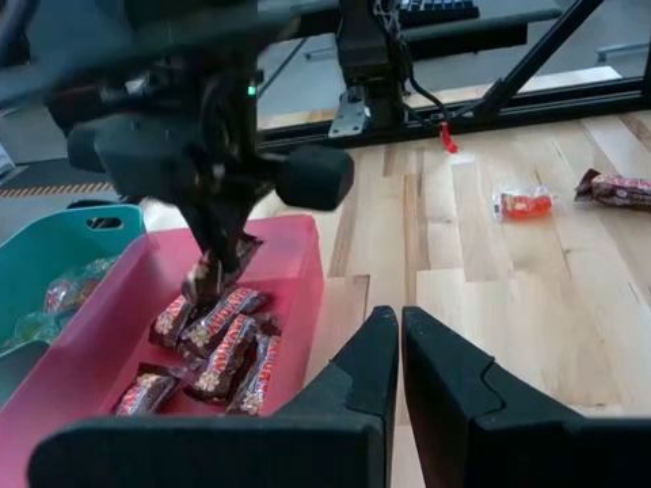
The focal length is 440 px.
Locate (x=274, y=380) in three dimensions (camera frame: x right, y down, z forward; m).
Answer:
(-0.031, 0.084, 0.271)

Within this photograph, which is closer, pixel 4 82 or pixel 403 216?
pixel 4 82

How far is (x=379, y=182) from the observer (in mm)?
555

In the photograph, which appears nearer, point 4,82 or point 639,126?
point 4,82

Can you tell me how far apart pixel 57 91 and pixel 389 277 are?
292mm

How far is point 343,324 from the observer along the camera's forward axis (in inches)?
14.87

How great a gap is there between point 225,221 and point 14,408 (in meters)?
0.18

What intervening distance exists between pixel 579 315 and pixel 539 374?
0.07 meters

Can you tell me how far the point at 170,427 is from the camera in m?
0.04

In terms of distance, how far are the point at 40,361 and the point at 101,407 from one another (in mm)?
66

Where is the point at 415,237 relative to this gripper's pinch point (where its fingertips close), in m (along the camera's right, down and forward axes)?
(0.075, -0.026, 0.341)

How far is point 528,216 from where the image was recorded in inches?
17.00

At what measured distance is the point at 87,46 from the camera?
0.19m

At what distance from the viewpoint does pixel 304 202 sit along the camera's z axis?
0.892 feet

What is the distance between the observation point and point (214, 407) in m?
0.34

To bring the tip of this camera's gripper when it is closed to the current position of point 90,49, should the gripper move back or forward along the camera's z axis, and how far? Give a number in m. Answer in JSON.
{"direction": "forward", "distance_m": 0.084}

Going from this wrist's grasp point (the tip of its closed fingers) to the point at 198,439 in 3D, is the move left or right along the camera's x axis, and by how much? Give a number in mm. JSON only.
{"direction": "left", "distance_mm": 29}

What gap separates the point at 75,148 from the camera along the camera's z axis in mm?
293

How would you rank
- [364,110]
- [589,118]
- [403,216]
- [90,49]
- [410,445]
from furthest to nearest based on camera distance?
1. [364,110]
2. [589,118]
3. [403,216]
4. [410,445]
5. [90,49]

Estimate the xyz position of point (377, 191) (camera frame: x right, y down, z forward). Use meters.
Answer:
(0.065, -0.064, 0.538)

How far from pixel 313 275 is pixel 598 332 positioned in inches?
8.97

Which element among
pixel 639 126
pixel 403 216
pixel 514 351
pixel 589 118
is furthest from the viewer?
pixel 589 118

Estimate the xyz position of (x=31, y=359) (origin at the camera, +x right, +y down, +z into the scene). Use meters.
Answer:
(-0.218, 0.087, 0.341)

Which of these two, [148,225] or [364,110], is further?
[364,110]

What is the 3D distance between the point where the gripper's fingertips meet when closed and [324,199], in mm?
167

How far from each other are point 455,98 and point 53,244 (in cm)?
58.6

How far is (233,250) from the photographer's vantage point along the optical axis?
0.33 metres
